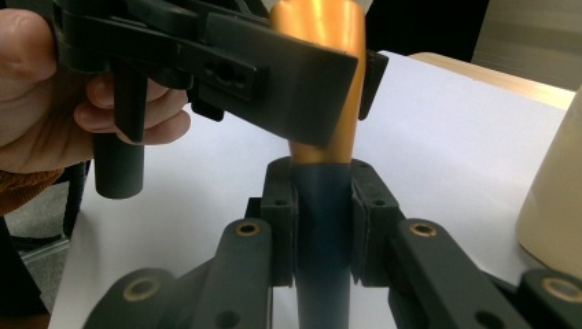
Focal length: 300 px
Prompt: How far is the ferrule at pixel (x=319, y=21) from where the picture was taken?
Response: Seen from the camera, the ferrule at pixel (x=319, y=21) lies at a depth of 7.4 centimeters.

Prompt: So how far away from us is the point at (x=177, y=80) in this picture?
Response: The point at (x=177, y=80) appears at a camera distance of 8.7 centimeters.

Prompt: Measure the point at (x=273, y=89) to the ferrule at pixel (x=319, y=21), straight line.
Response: The straight-line distance between the point at (x=273, y=89) and the ferrule at pixel (x=319, y=21) is 2.0 centimeters.

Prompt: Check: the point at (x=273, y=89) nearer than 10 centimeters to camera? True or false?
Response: True

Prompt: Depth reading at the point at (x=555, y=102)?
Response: Looking through the camera, the point at (x=555, y=102) is about 37.4 centimeters away.

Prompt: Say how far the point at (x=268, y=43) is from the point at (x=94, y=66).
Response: The distance from the point at (x=268, y=43) to the point at (x=94, y=66) is 5.7 centimeters.

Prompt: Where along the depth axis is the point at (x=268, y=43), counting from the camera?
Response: Looking through the camera, the point at (x=268, y=43) is about 7.2 centimeters away.

